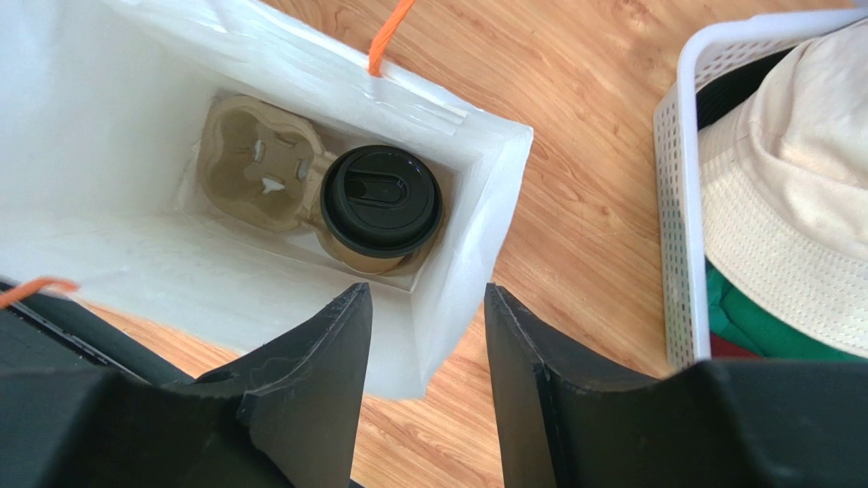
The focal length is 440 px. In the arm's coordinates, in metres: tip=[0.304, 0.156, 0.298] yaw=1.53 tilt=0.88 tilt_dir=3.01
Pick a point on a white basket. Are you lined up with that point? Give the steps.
White basket: at (673, 203)
Spot straight below the gripper: (401, 261)
Gap right in the image ≈ 0.249 m
Gap up in the image ≈ 0.050 m
Image right, in the arm's axes = (cos(yaw), sin(yaw)) = (cos(1.53), sin(1.53)) = (0.041, 0.999)
Image up, in the arm's axes = (-sin(yaw), cos(yaw)) = (-0.999, 0.041)
Move = gap right · image right + gap up · image up = 0.249 · (0.041, 0.999) + 0.050 · (-0.999, 0.041) = (-0.040, 0.251) m
Target = tip + move = (0.304, 0.156) + (-0.040, 0.251) = (0.264, 0.407) m
Length of the move = √((-0.040)² + 0.251²) = 0.254 m
Lined up (within 0.02 m)? 0.254 ≥ 0.02, so no
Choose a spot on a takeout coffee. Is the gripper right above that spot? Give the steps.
Takeout coffee: at (381, 200)
Spot straight below the gripper: (401, 261)
Gap right in the image ≈ -0.016 m
Gap up in the image ≈ 0.046 m
Image right, in the arm's axes = (cos(yaw), sin(yaw)) = (cos(1.53), sin(1.53)) = (0.041, 0.999)
Image up, in the arm's axes = (-sin(yaw), cos(yaw)) = (-0.999, 0.041)
Move = gap right · image right + gap up · image up = -0.016 · (0.041, 0.999) + 0.046 · (-0.999, 0.041) = (-0.047, -0.014) m
Target = tip + move = (0.304, 0.156) + (-0.047, -0.014) = (0.257, 0.142) m
Length of the move = √((-0.047)² + (-0.014)²) = 0.049 m
Lined up (within 0.02 m)? 0.049 ≥ 0.02, so no
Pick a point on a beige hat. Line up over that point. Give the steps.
Beige hat: at (795, 193)
Spot straight below the gripper: (401, 261)
Gap right in the image ≈ 0.269 m
Gap up in the image ≈ 0.049 m
Image right, in the arm's axes = (cos(yaw), sin(yaw)) = (cos(1.53), sin(1.53)) = (0.041, 0.999)
Image up, in the arm's axes = (-sin(yaw), cos(yaw)) = (-0.999, 0.041)
Move = gap right · image right + gap up · image up = 0.269 · (0.041, 0.999) + 0.049 · (-0.999, 0.041) = (-0.038, 0.271) m
Target = tip + move = (0.304, 0.156) + (-0.038, 0.271) = (0.266, 0.427) m
Length of the move = √((-0.038)² + 0.271²) = 0.274 m
Lined up already (within 0.02 m)? 0.274 ≥ 0.02, so no
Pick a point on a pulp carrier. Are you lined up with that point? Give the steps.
Pulp carrier: at (254, 163)
Spot straight below the gripper: (401, 261)
Gap right in the image ≈ -0.136 m
Gap up in the image ≈ 0.093 m
Image right, in the arm's axes = (cos(yaw), sin(yaw)) = (cos(1.53), sin(1.53)) = (0.041, 0.999)
Image up, in the arm's axes = (-sin(yaw), cos(yaw)) = (-0.999, 0.041)
Move = gap right · image right + gap up · image up = -0.136 · (0.041, 0.999) + 0.093 · (-0.999, 0.041) = (-0.098, -0.132) m
Target = tip + move = (0.304, 0.156) + (-0.098, -0.132) = (0.206, 0.024) m
Length of the move = √((-0.098)² + (-0.132)²) = 0.164 m
Lined up (within 0.02 m)? 0.164 ≥ 0.02, so no
